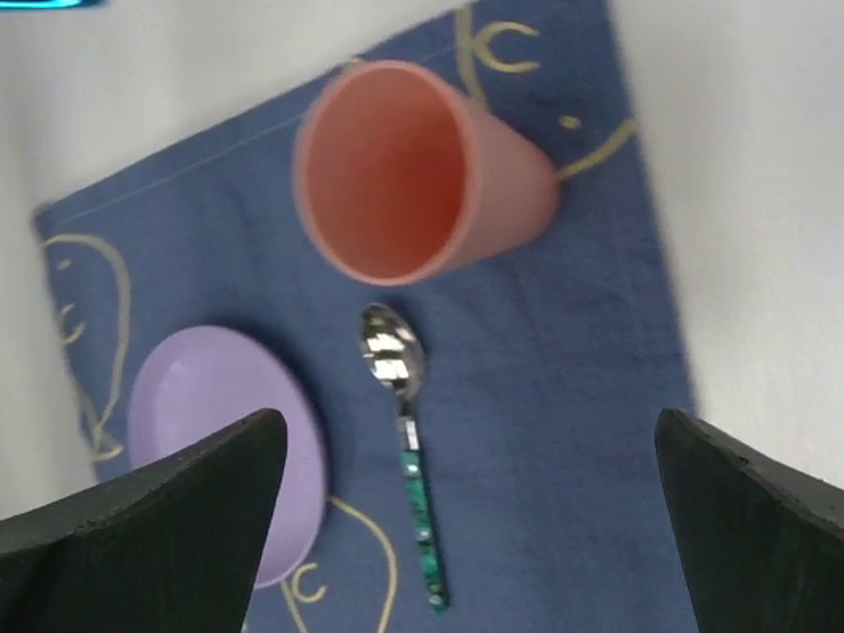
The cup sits 33 cm from the camera.
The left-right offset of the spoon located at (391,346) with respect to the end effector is 5 cm left.
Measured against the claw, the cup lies left.
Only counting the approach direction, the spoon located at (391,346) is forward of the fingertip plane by 17 cm.
